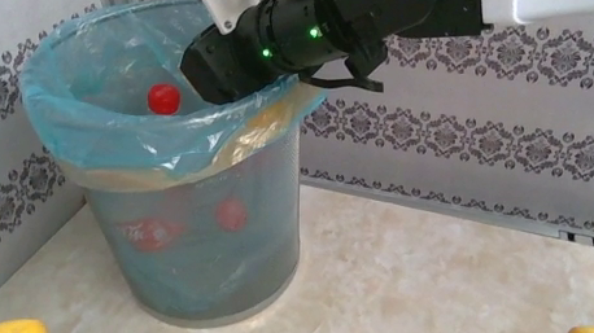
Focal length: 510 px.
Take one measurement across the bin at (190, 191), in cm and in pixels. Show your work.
Actual span ~ 35.7 cm
Edge pixels: (114, 7), (283, 288)
Apparent span = sqrt((283 - 114)**2 + (288 - 7)**2) = 328 px
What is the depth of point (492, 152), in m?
0.686
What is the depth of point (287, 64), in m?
0.361
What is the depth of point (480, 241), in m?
0.638
